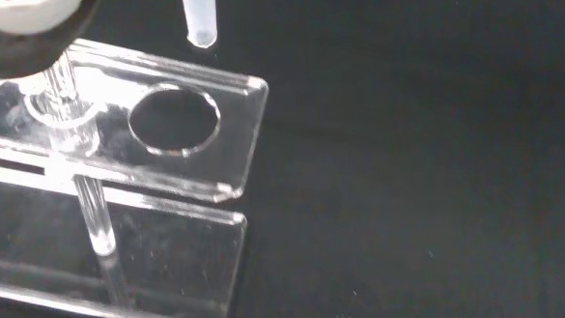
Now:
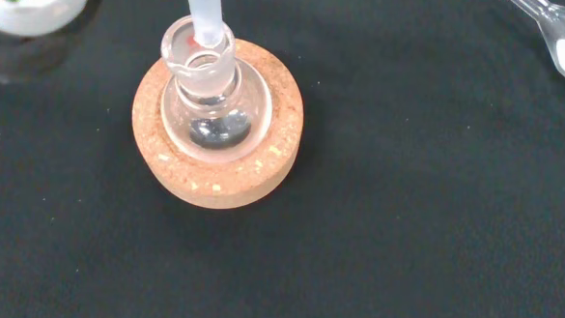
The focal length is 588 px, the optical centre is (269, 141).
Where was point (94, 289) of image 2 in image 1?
out of view
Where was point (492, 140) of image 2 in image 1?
out of view
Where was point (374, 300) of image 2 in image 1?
out of view
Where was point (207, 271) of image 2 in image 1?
out of view
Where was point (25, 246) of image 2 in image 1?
out of view
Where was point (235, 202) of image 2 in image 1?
out of view
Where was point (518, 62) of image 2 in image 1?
out of view
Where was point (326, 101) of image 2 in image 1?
out of view
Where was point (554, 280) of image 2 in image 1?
out of view
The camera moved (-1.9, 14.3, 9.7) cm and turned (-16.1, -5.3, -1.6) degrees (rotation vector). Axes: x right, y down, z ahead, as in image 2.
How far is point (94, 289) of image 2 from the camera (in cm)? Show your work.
Match in image 1: out of view, so can't triangulate
Estimated depth ≈ 27.2 cm
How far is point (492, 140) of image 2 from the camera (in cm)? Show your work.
Match in image 1: out of view, so can't triangulate
Estimated depth ≈ 30.1 cm
